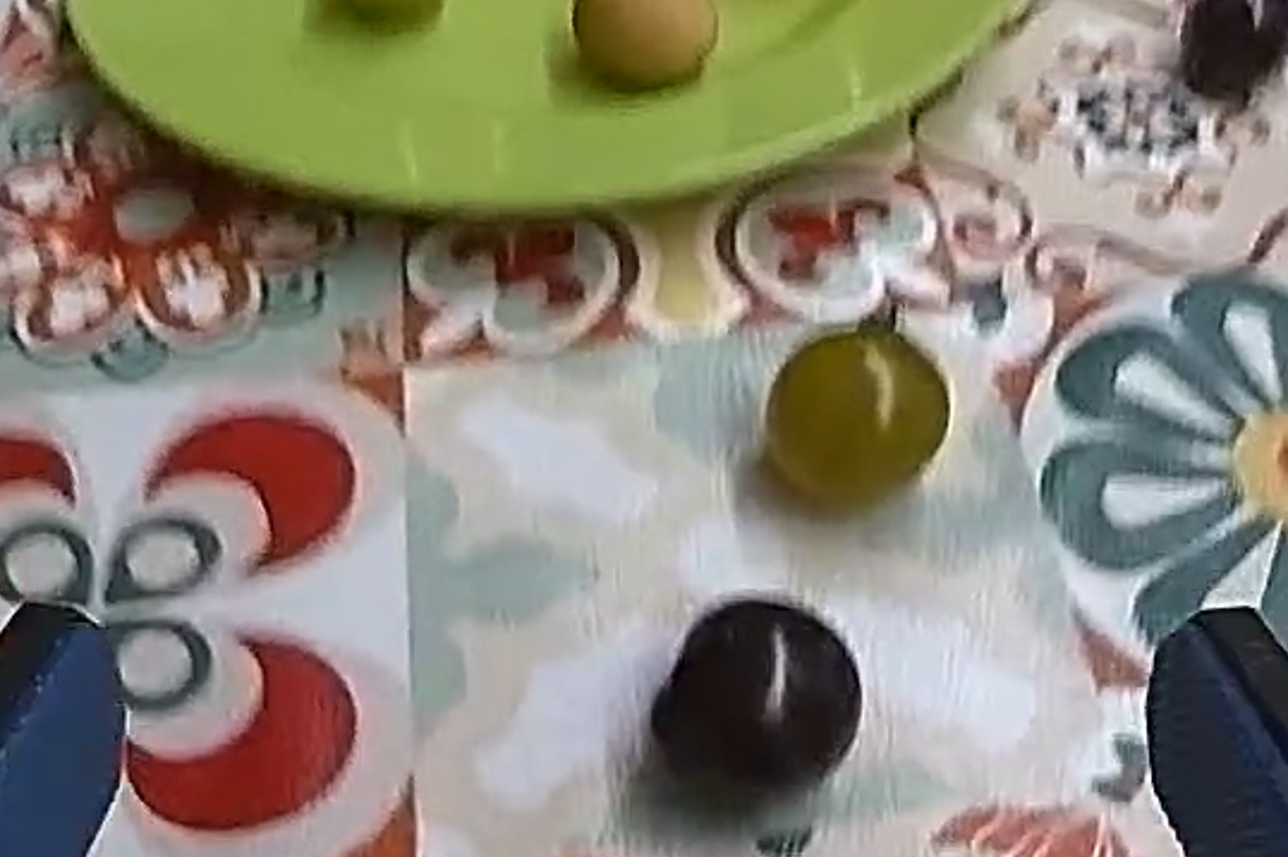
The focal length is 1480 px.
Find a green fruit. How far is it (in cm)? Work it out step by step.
Position in the image: (858, 398)
Opposite edges: (787, 482), (922, 347)
Span in pixels = √((922 - 787)² + (482 - 347)²) = 191 px
Real span ≈ 2.8 cm
Depth = focal length × real span / span in pixels = 1480 × 2.8 / 191 = 21.7 cm
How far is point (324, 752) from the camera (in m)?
0.19
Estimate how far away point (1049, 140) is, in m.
0.29
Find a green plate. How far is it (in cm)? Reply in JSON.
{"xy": [204, 10], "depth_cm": 30.2}
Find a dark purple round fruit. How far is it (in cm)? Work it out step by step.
Position in the image: (764, 690)
Opposite edges: (731, 788), (792, 606)
Span in pixels = √((792 - 731)² + (788 - 606)²) = 192 px
Real span ≈ 2.5 cm
Depth = focal length × real span / span in pixels = 1480 × 2.5 / 192 = 19.3 cm
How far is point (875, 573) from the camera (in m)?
0.21
